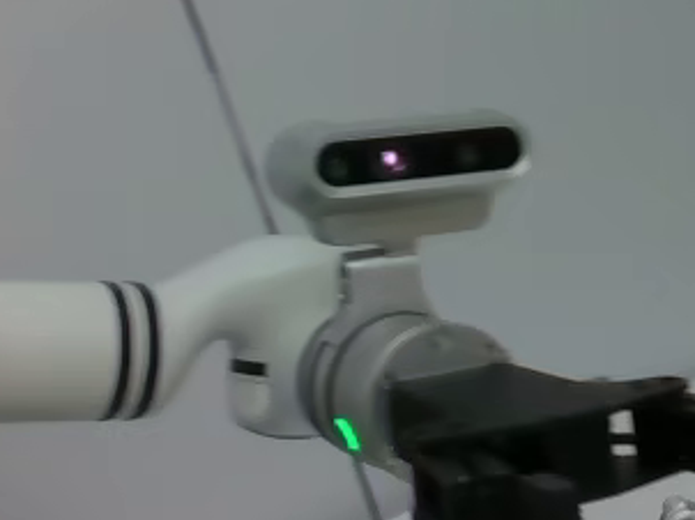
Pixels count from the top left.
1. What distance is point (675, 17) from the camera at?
99 cm
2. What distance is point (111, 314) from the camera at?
59 cm
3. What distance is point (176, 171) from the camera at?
94 cm
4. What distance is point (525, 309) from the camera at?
100 cm
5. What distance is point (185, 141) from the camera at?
93 cm
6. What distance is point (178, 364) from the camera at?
60 cm
